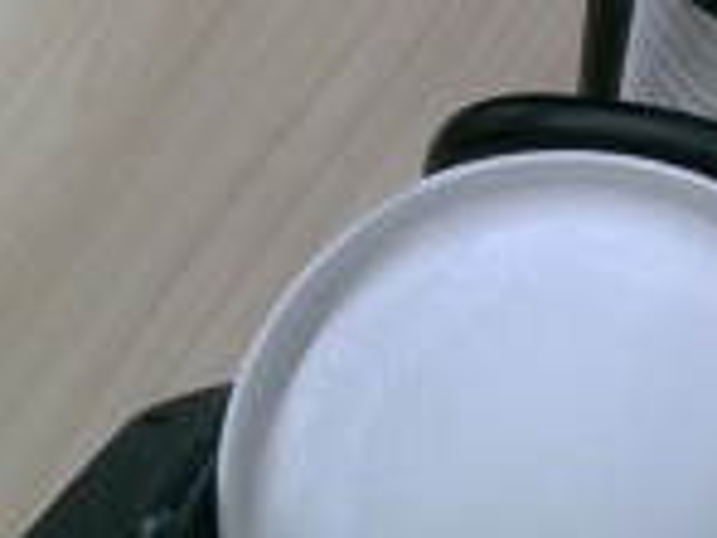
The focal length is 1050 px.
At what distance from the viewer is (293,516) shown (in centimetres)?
8.1

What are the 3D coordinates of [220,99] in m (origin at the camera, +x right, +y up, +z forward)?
(-0.034, 0.042, 0.277)

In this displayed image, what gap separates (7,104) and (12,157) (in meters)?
0.016

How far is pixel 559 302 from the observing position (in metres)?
0.082

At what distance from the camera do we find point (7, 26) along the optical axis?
0.972 ft

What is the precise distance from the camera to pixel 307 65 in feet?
0.912

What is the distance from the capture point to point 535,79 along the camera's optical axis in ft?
0.875

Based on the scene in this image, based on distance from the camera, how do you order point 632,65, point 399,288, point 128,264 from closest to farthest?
point 399,288 → point 632,65 → point 128,264

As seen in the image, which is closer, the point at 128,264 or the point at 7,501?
the point at 7,501

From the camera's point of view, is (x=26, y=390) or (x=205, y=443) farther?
(x=26, y=390)

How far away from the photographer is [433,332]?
84 mm

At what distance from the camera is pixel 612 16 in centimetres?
14.0

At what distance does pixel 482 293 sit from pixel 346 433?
0.016 m

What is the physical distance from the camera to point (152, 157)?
273 mm

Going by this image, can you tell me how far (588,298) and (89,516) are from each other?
42 mm

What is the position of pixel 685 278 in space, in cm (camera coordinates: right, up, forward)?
(2.6, -0.1, 8.1)

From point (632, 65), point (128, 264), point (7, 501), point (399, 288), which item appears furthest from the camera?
point (128, 264)

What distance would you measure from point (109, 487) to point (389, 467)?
0.022m

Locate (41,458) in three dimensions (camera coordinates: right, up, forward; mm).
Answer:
(-71, -43, 244)

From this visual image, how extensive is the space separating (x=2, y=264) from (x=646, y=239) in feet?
0.702

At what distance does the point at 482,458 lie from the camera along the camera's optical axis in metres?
0.080

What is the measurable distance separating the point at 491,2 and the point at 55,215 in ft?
0.402

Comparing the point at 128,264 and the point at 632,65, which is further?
the point at 128,264
